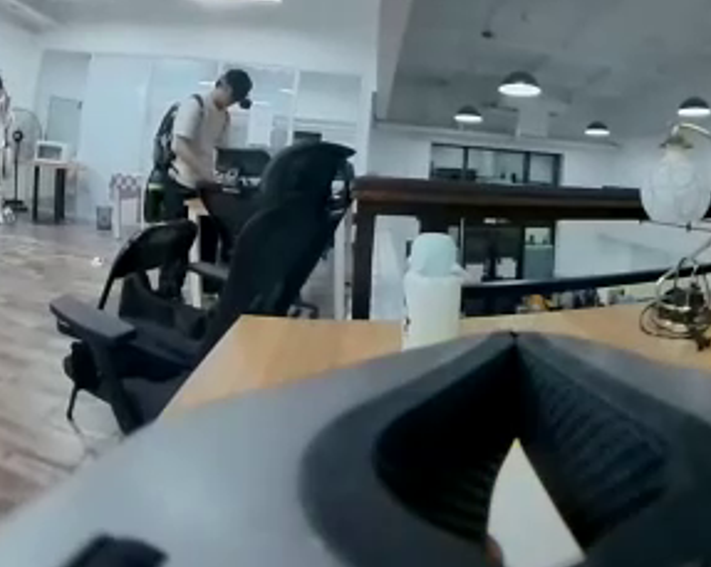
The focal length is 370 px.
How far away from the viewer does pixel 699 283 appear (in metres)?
0.539

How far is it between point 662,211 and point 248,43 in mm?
5712

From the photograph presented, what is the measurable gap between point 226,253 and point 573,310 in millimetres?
2305

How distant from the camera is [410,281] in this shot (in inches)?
22.05

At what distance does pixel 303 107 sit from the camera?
5119 mm

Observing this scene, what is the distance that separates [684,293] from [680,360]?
183mm

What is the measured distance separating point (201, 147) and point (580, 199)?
238.8 centimetres

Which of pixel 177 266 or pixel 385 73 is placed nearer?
pixel 177 266

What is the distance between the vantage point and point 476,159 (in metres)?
6.644

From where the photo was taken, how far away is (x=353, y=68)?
197.20 inches

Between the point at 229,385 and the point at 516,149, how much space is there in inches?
278.85

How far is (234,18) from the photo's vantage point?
4.739 m

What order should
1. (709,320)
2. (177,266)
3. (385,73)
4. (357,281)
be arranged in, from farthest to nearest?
1. (385,73)
2. (177,266)
3. (357,281)
4. (709,320)

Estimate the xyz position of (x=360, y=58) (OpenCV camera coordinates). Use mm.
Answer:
(-133, -3198, 4964)

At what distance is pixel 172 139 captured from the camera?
7.998 ft

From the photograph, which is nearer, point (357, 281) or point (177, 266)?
point (357, 281)

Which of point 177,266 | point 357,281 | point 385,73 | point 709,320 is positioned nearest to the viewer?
point 709,320

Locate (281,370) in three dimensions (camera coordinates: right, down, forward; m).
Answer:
(-0.103, 0.119, 0.570)

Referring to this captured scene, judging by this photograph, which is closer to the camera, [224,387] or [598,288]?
[224,387]

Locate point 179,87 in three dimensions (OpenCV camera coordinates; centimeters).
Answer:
(-257.4, -240.1, 487.4)

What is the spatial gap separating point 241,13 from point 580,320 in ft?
19.529

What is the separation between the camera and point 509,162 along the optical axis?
646.5 cm

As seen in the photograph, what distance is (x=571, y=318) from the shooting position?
0.688 meters
